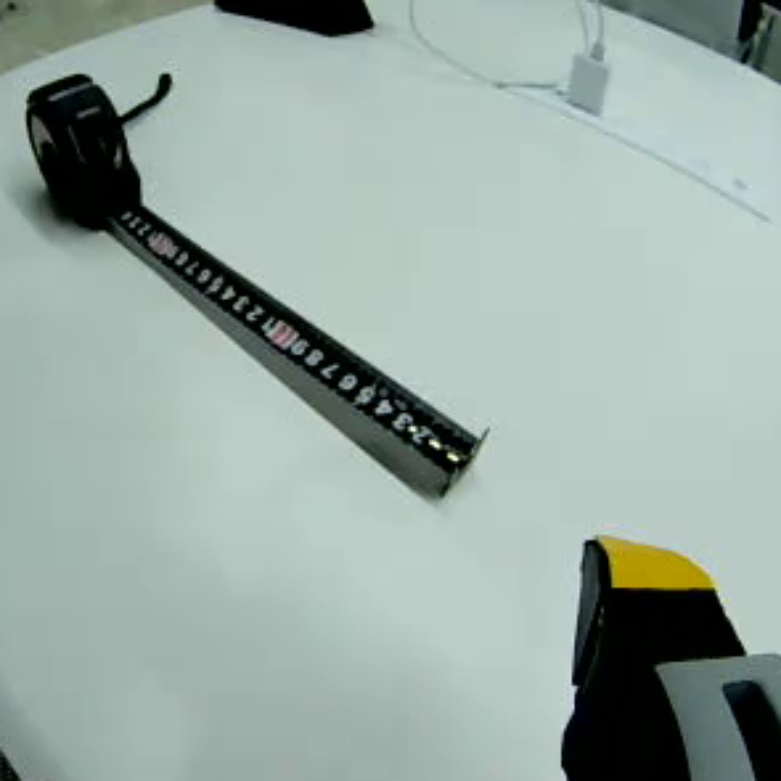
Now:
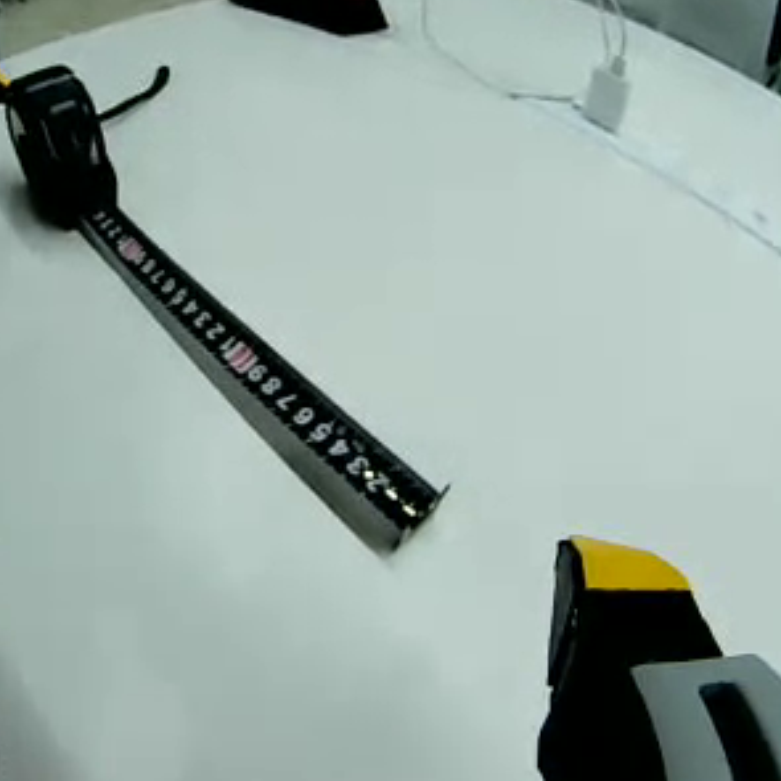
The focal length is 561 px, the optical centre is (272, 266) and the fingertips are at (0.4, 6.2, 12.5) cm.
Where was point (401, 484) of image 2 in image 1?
[443, 434]
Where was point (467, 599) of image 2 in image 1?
[511, 536]
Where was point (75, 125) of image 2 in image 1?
[101, 130]
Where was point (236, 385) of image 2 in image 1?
[281, 359]
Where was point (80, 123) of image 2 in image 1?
[106, 127]
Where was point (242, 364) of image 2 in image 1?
[284, 340]
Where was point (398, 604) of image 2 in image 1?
[437, 554]
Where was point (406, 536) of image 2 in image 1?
[454, 479]
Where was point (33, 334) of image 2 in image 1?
[74, 329]
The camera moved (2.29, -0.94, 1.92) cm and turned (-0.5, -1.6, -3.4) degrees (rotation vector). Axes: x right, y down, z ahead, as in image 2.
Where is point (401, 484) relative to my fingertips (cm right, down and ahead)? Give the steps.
In image 1: (443, 434)
Lens distortion: noticeable, but triangulation still works here
Without the rotation = (443, 434) rotated by (0.5, 1.6, 3.4) degrees = (450, 440)
Shift in x = 450 − 401 = 49 px
Pixels from centre = 450 − 272 = 178 px
Depth = (focal length × move right − pixels from centre × move ahead) ÷ shift = (561 × 2.29 − 178 × 1.92) ÷ 49 = (1284.69 − 341.76) ÷ 49 = 942.93 ÷ 49 = 19.2 cm
Right of the camera ≈ 4.7 cm
Down from the camera ≈ 8.0 cm
From the fingertips = (right, down, depth) − fingertips = (4.7, 8.0, 19.2) − (0.4, 6.2, 12.5) = (4.3, 1.8, 6.7) cm
Between the fingers? no
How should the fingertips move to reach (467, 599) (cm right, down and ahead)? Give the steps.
In image 1: (511, 536)
Lens distortion: too large to triangulate
Depth by eye ≈ 16.2 cm
Right of the camera ≈ 6.8 cm
Down from the camera ≈ 11.6 cm
From the fingertips = (right, down, depth) − fingertips = (6.8, 11.6, 16.2) − (0.4, 6.2, 12.5) = (6.4, 5.4, 3.7) cm
Between the fingers? no
